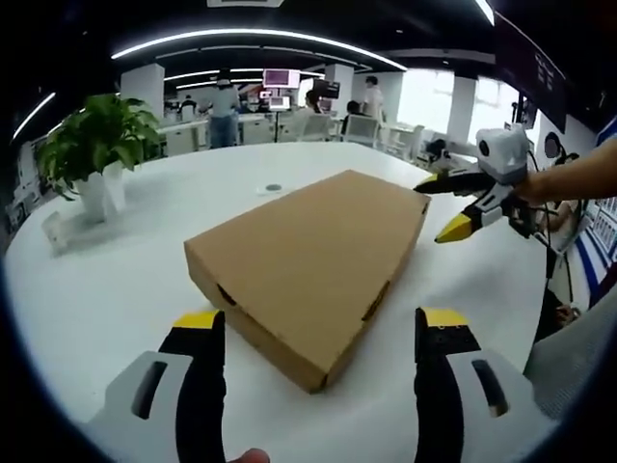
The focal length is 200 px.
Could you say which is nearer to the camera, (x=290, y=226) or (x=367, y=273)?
(x=367, y=273)

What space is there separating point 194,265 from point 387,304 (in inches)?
8.34

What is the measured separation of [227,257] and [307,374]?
10.1 cm

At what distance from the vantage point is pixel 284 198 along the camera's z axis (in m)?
0.230

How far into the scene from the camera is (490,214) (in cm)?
15.4

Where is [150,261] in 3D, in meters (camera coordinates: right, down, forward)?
(-0.255, 0.059, 0.232)

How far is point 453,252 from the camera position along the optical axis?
316 millimetres

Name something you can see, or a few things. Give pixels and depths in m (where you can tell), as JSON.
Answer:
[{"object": "shoe box", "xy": [308, 265], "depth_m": 0.146}, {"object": "table", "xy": [106, 289]}]

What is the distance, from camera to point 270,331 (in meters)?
0.099

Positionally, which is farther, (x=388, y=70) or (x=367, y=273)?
(x=388, y=70)

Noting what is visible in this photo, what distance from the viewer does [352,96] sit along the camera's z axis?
5.831 meters

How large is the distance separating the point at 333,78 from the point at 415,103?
264.2cm

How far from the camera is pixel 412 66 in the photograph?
12.888 feet

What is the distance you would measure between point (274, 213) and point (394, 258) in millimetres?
121

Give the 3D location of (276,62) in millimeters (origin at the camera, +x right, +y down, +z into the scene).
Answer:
(-1307, -5134, 4924)

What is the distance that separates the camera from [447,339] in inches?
2.62

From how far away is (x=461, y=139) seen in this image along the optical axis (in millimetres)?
3607

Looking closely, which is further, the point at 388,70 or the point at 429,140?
the point at 388,70
